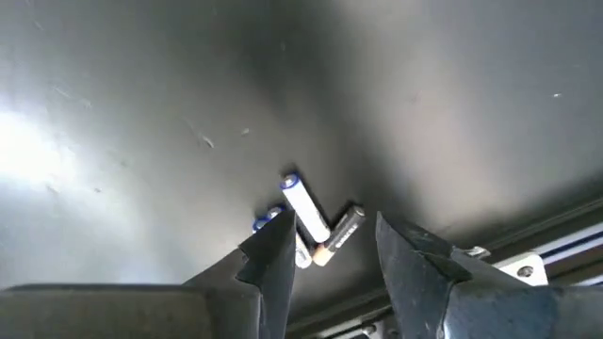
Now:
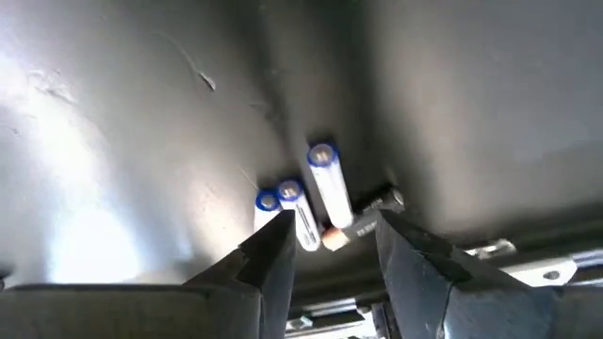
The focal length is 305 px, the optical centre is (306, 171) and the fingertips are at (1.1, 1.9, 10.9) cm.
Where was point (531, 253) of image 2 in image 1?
[505, 250]
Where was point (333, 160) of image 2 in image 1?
[298, 184]
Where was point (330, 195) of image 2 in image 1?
[305, 215]
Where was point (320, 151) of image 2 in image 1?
[287, 179]
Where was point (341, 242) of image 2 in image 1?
[328, 256]
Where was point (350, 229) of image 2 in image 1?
[330, 244]
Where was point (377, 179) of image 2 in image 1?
[343, 199]
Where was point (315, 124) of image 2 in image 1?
[282, 161]
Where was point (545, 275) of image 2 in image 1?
[519, 271]
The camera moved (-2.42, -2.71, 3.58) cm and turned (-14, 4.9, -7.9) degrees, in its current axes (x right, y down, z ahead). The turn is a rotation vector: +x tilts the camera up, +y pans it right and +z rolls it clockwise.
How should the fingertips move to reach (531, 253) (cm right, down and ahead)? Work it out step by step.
Same point in image 1: (505, 250)
Lens distortion: small
Corrected for the turn = (505, 250) rotated by (14, -4.9, 7.9) degrees = (456, 194)
Disparity in x = 456 - 531 = -75 px
Pixels from centre = 456 - 306 = 150 px
Depth = (focal length × move right - pixels from centre × move ahead) / disparity = (305 × (-2.42) - 150 × 3.58) / (-75) = (-738.1 - 537) / (-75) = -1275.1 / (-75) = 17.0 cm
Right of the camera ≈ 12.7 cm
Down from the camera ≈ 4.7 cm
Offset = (right, down, depth) - fingertips = (12.7, 4.7, 17.0) - (1.1, 1.9, 10.9) = (11.6, 2.8, 6.1) cm
If I closed now, would that point be between the fingertips? no
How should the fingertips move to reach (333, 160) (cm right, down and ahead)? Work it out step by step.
Same point in image 1: (298, 184)
Lens distortion: small
Corrected for the turn = (298, 184) rotated by (14, -4.9, 7.9) degrees = (275, 106)
Disparity in x = 275 - 333 = -58 px
Pixels from centre = 275 - 306 = -31 px
Depth = (focal length × move right - pixels from centre × move ahead) / disparity = (305 × (-2.42) - (-31) × 3.58) / (-58) = (-738.1 - (-110.98)) / (-58) = -627.12 / (-58) = 10.8 cm
Right of the camera = (x - centre x) × depth / focal length = (333 - 306) × 10.8 / 305 = 1.0 cm
Down from the camera = (y - centre y) × depth / focal length = (160 - 171) × 10.8 / 305 = -0.4 cm
Offset = (right, down, depth) - fingertips = (1.0, -0.4, 10.8) - (1.1, 1.9, 10.9) = (-0.1, -2.3, -0.1) cm
If I closed now, would that point be between the fingertips? no
